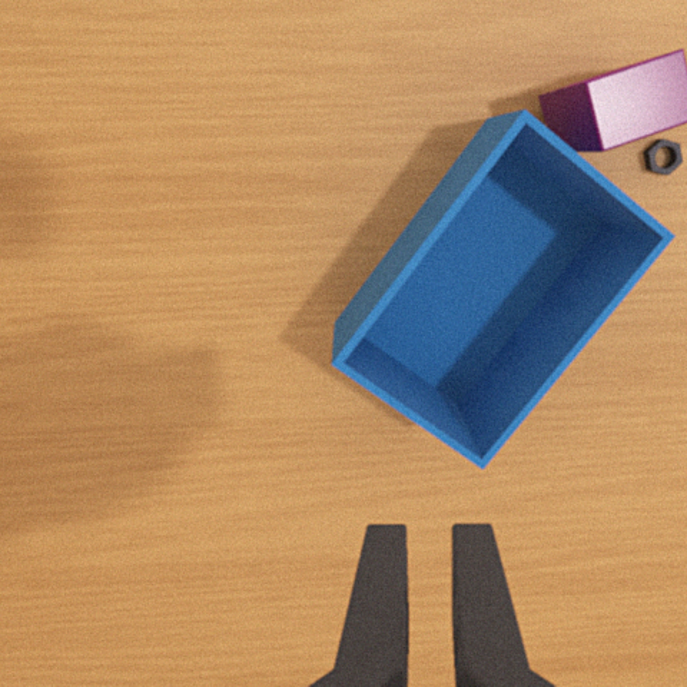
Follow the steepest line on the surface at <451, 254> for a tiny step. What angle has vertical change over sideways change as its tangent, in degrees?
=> around 0°
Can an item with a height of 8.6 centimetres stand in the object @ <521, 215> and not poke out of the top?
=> no
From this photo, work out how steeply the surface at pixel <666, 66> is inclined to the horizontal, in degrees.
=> around 1°
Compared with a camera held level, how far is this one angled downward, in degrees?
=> around 75°
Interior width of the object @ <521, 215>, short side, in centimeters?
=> around 6.0 centimetres
